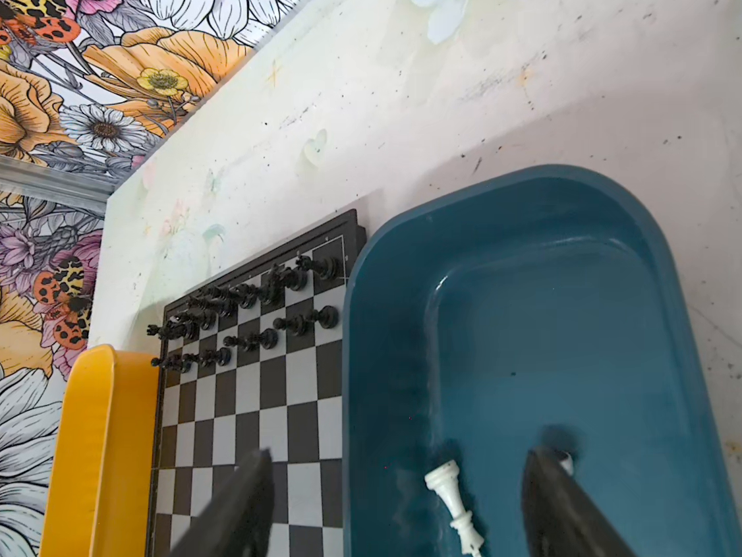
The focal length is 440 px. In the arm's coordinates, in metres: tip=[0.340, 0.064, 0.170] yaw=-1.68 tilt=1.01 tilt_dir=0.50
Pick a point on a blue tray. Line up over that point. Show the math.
Blue tray: pixel (665, 282)
Going straight down, the gripper lands at: (616, 415)
Offset right in the picture ≈ 0.040 m
Offset up in the picture ≈ 0.046 m
Picture right, in the arm's axes = (cos(yaw), sin(yaw)) = (cos(-1.68), sin(-1.68)) = (-0.109, -0.994)
Picture up, in the arm's axes = (-sin(yaw), cos(yaw)) = (0.994, -0.109)
Move = offset right × picture right + offset up × picture up = 0.040 × (-0.109, -0.994) + 0.046 × (0.994, -0.109) = (0.041, -0.045) m
New position = tip + move = (0.340, 0.064) + (0.041, -0.045) = (0.381, 0.019) m
Length of the move = √(0.041² + (-0.045)²) = 0.061 m
Lined up before the move (within 0.02 m)? 0.061 ≥ 0.02, so no
